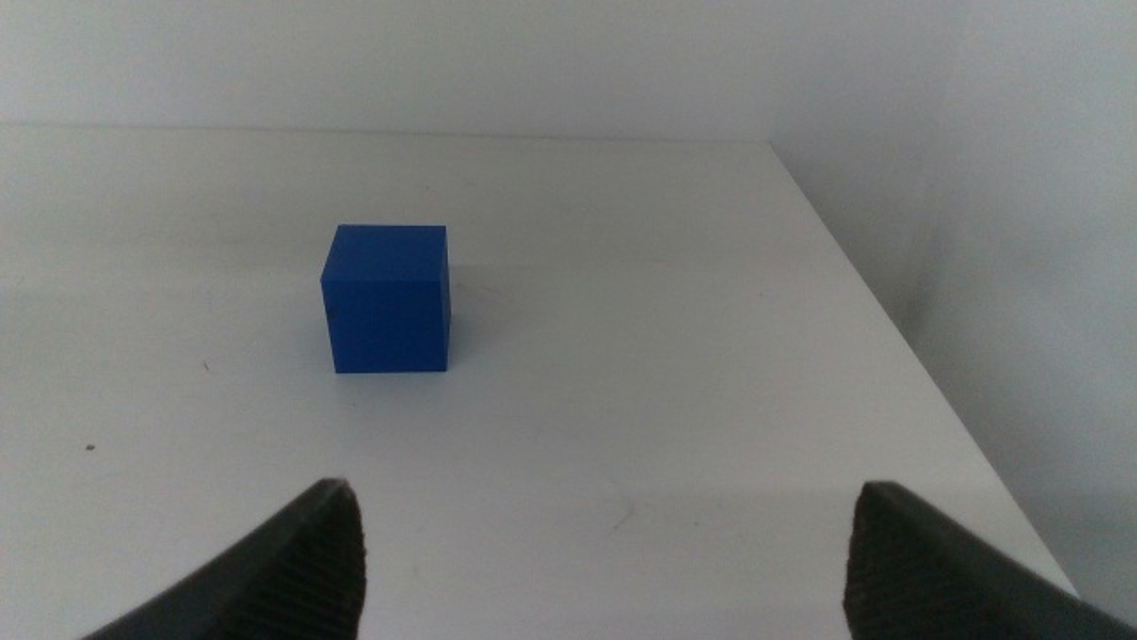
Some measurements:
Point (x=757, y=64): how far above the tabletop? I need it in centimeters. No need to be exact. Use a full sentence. Measured up from the tabletop, point (x=757, y=64) is at 6 cm.
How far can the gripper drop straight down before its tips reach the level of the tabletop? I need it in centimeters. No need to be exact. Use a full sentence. The tool tip's height over the tabletop is 15 cm.
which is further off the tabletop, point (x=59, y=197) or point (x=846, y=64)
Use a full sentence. Of point (x=59, y=197) and point (x=846, y=64), point (x=846, y=64) is higher.
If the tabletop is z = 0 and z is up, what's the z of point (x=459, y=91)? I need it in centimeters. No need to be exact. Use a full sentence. Relative to the tabletop, the height of point (x=459, y=91) is 4 cm.
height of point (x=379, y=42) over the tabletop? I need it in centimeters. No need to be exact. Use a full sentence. Measured up from the tabletop, point (x=379, y=42) is at 7 cm.
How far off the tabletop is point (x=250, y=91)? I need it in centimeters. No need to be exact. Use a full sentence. Relative to the tabletop, the height of point (x=250, y=91) is 3 cm.
